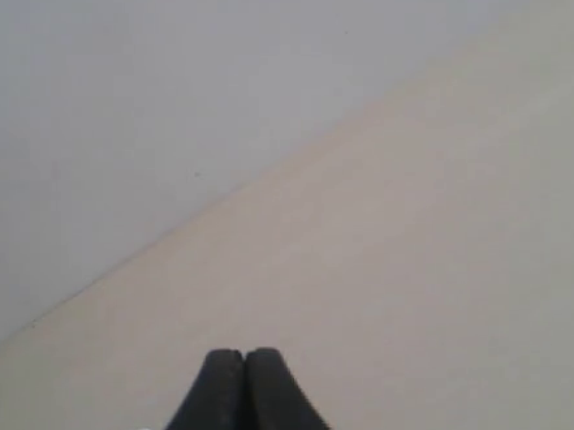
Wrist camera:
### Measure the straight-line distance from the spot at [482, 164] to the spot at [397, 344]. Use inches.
6.7 inches

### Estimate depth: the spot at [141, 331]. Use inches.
23.8 inches

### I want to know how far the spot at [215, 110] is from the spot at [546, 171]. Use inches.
13.2 inches

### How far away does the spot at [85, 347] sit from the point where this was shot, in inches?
25.3 inches

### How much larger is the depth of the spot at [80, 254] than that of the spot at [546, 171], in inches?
10.5 inches

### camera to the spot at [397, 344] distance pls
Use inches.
16.4 inches

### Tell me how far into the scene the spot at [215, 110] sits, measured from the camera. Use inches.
26.3 inches

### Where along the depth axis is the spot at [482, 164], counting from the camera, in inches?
20.0 inches

